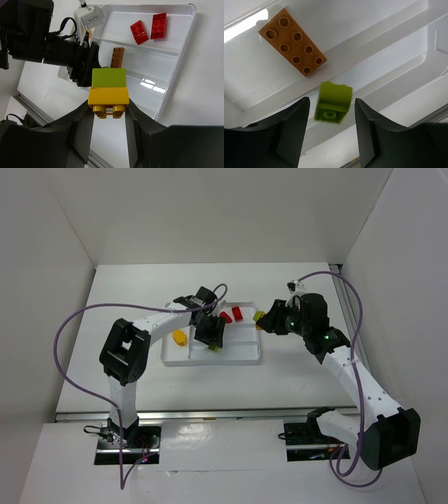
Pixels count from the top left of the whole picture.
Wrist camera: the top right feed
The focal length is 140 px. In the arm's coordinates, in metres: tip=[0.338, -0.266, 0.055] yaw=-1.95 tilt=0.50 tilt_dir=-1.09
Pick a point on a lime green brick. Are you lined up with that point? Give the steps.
Lime green brick: at (333, 102)
Going straight down, the gripper lands at: (330, 100)
Error right in the picture ≈ -0.001 m
Error up in the picture ≈ 0.007 m
Picture right, in the arm's axes = (cos(yaw), sin(yaw)) = (cos(-1.95), sin(-1.95)) = (-0.370, -0.929)
Picture up, in the arm's axes = (-sin(yaw), cos(yaw)) = (0.929, -0.370)
Move = error right · picture right + error up · picture up = -0.001 · (-0.370, -0.929) + 0.007 · (0.929, -0.370) = (0.007, -0.002) m
Goal = tip + move = (0.338, -0.266) + (0.007, -0.002) = (0.345, -0.268) m
Distance to move = √(0.007² + (-0.002)²) = 0.007 m
Lined up (within 0.02 m)? 0.007 < 0.02, so yes
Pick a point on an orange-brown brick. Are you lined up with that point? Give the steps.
Orange-brown brick: at (293, 42)
Going straight down, the gripper lands at: (330, 100)
Error right in the picture ≈ -0.029 m
Error up in the picture ≈ 0.059 m
Picture right, in the arm's axes = (cos(yaw), sin(yaw)) = (cos(-1.95), sin(-1.95)) = (-0.370, -0.929)
Picture up, in the arm's axes = (-sin(yaw), cos(yaw)) = (0.929, -0.370)
Move = error right · picture right + error up · picture up = -0.029 · (-0.370, -0.929) + 0.059 · (0.929, -0.370) = (0.066, 0.005) m
Goal = tip + move = (0.338, -0.266) + (0.066, 0.005) = (0.404, -0.261) m
Distance to move = √(0.066² + 0.005²) = 0.066 m
Lined up (within 0.02 m)? 0.066 ≥ 0.02, so no
